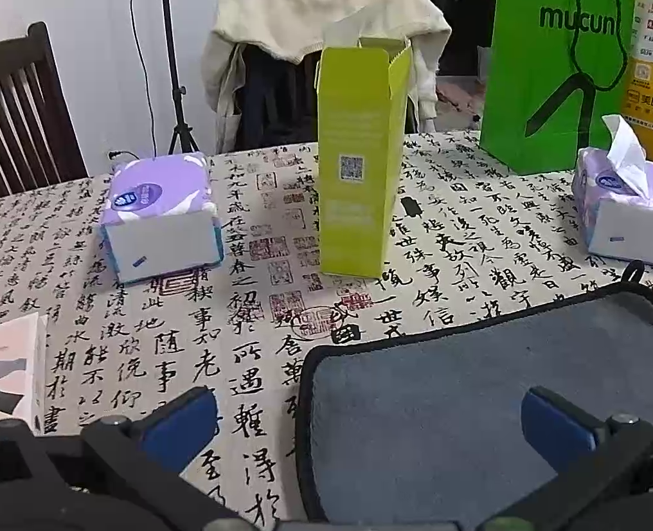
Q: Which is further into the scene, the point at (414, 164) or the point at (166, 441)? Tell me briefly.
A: The point at (414, 164) is more distant.
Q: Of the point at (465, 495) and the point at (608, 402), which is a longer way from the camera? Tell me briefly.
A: Looks like the point at (608, 402).
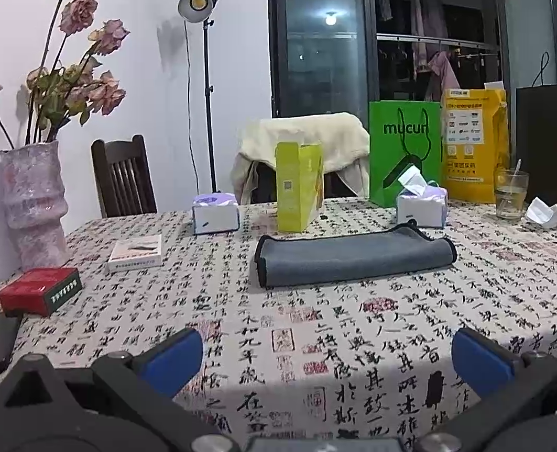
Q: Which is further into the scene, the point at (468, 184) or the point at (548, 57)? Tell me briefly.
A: The point at (548, 57) is more distant.
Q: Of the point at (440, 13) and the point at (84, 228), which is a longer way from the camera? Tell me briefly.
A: Looks like the point at (440, 13).
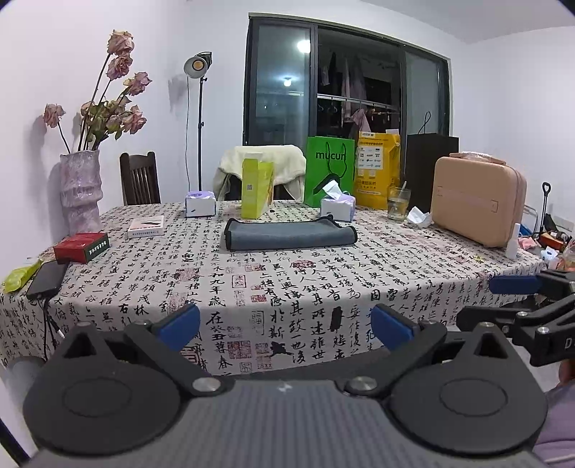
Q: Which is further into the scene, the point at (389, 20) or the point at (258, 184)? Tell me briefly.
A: The point at (389, 20) is more distant.
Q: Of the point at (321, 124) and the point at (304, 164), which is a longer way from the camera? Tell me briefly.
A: Looks like the point at (321, 124).
